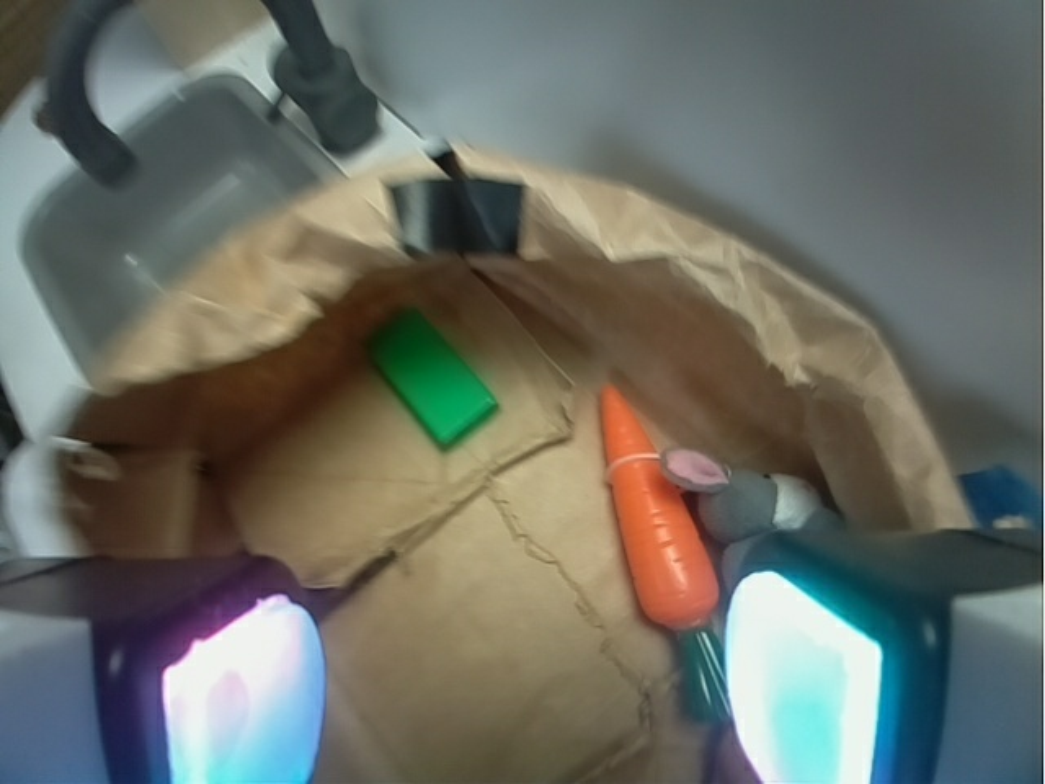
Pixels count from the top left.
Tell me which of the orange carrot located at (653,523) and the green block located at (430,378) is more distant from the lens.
The green block
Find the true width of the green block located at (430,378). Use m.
0.031 meters
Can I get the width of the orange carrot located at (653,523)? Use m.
0.026 meters
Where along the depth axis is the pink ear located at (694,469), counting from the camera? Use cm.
17.8 centimeters
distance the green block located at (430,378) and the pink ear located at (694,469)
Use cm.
11.1 centimeters
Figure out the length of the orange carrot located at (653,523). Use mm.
93 millimeters
